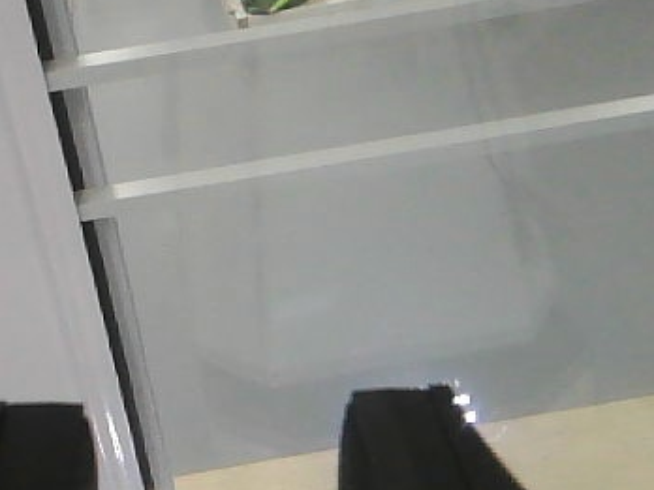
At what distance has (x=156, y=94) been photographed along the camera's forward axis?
40.0cm

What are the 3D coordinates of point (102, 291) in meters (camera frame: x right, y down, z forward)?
(-0.103, 0.022, 0.419)

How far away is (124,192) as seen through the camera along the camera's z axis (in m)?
0.404

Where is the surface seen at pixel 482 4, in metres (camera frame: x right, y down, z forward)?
(0.061, -0.096, 0.379)

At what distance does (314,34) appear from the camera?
396mm

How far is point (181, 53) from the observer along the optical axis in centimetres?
40.2

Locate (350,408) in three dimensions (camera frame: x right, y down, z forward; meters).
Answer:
(0.003, 0.020, 0.114)

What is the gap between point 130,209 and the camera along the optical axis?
0.412 m

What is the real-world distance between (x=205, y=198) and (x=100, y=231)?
0.209 feet

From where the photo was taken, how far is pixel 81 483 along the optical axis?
0.099 m

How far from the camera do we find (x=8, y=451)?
0.324 feet

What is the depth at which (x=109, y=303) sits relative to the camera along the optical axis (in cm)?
42.9

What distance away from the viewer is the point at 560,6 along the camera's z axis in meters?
0.375

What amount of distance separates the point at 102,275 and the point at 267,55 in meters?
0.124
